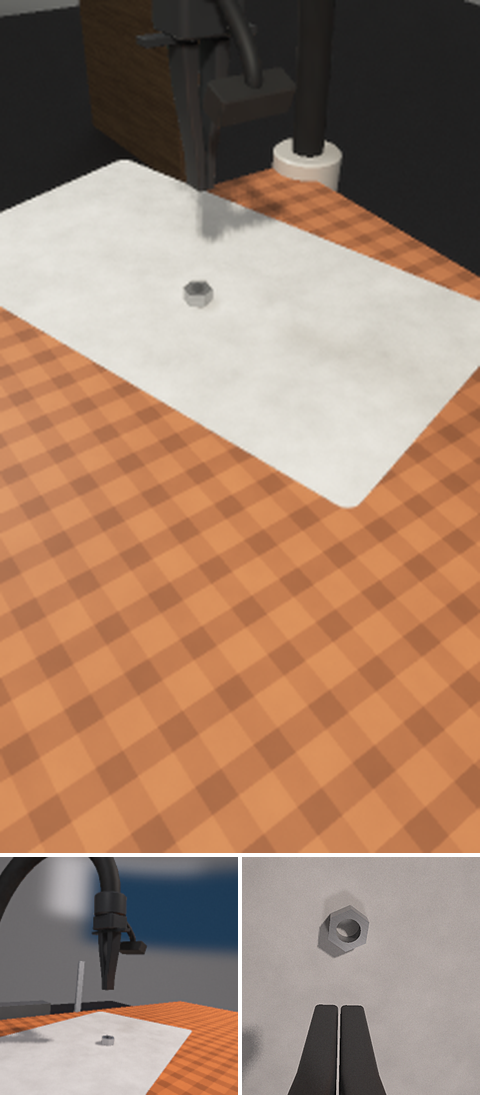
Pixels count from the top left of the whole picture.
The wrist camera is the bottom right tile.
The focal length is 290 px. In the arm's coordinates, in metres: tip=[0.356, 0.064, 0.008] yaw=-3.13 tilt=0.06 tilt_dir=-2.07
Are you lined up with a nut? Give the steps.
Nut: pixel (354, 938)
Spot straight below the gripper: (336, 939)
Offset right in the image: about 0.012 m
Offset up in the image: about -0.001 m
Image right, in the arm's axes = (cos(yaw), sin(yaw)) = (cos(-3.13), sin(-3.13)) = (-1.000, -0.012)
Image up, in the arm's axes = (-sin(yaw), cos(yaw)) = (0.012, -1.000)
Move = offset right * image right + offset up * image up = 0.012 * (-1.000, -0.012) + (-0.001) * (0.012, -1.000) = (-0.012, 0.001) m
New position = tip + move = (0.356, 0.064) + (-0.012, 0.001) = (0.344, 0.065) m
Length of the move = sqrt((-0.012)^2 + 0.001^2) = 0.012 m
Lined up (within 0.02 m)? 0.012 < 0.02, so yes
